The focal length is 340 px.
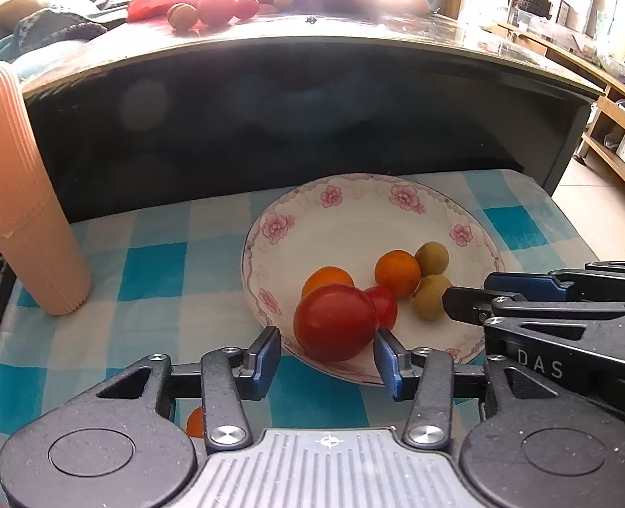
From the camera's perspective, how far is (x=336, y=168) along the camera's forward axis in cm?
31.3

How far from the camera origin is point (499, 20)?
4.353ft

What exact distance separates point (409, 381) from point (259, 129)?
23.4 centimetres

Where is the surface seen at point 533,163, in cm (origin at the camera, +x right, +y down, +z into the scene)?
(28.0, -11.8, 35.3)

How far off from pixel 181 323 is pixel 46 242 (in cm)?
11.3

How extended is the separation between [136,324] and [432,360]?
0.204 meters

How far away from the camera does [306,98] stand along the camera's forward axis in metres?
0.251

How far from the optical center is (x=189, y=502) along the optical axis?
0.140 ft

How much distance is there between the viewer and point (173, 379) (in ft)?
0.308

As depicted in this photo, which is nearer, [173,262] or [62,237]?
[62,237]

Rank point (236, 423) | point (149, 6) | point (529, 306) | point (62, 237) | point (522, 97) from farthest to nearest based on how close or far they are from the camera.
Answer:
point (149, 6) > point (522, 97) > point (62, 237) > point (529, 306) > point (236, 423)

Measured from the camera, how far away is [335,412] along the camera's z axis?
0.183 m

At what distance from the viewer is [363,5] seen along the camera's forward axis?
359 millimetres

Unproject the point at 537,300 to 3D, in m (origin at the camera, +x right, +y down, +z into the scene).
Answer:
(0.121, 0.025, 0.151)

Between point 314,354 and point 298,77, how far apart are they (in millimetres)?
201

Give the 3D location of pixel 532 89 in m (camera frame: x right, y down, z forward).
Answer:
(0.226, -0.174, 0.265)

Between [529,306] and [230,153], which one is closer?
[529,306]

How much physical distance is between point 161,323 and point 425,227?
0.717ft

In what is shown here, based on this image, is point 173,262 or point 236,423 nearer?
point 236,423

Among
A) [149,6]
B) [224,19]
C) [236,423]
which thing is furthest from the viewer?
[149,6]

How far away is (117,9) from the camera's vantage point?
2.172 ft

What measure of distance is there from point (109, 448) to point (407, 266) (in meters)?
0.199

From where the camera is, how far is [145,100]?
0.220m
